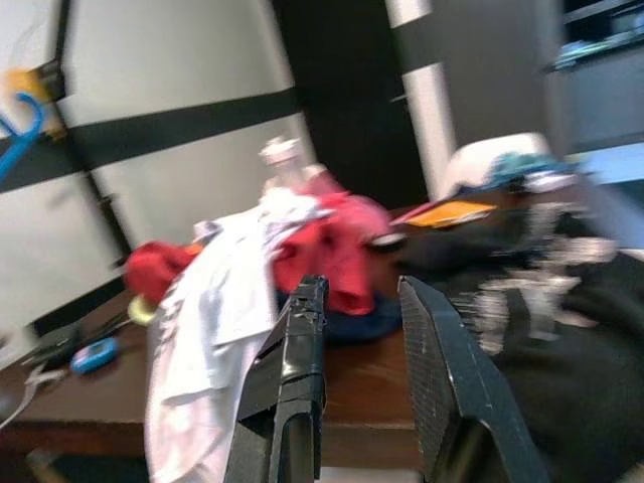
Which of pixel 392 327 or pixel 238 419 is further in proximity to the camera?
pixel 392 327

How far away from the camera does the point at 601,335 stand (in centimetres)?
29.7

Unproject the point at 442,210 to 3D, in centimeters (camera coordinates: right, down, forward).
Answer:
(24.0, -4.6, 80.1)

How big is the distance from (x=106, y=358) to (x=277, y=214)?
1.176 ft

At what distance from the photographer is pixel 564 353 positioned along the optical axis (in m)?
0.287

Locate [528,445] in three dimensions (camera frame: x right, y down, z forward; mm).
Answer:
(32, 33, 62)

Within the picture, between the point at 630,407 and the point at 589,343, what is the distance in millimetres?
52

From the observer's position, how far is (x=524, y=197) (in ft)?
2.416

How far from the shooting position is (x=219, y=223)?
0.509m

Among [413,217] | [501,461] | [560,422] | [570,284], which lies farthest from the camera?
[413,217]

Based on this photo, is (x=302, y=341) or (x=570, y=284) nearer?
(x=302, y=341)

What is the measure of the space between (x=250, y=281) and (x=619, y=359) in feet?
1.028

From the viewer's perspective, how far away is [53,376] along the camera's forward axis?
24.01 inches

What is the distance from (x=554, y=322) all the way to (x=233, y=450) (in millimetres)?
325

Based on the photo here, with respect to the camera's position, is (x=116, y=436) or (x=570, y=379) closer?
(x=570, y=379)

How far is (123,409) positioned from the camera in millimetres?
456

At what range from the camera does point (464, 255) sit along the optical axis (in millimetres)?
431

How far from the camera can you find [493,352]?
0.307 m

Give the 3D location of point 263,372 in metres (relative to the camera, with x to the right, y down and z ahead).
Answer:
(-0.011, 0.027, 0.078)

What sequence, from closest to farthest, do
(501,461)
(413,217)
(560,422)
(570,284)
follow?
(501,461) < (560,422) < (570,284) < (413,217)

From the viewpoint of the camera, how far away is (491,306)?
1.150ft

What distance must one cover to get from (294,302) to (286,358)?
1.9 centimetres

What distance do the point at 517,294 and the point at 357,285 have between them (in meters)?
0.170
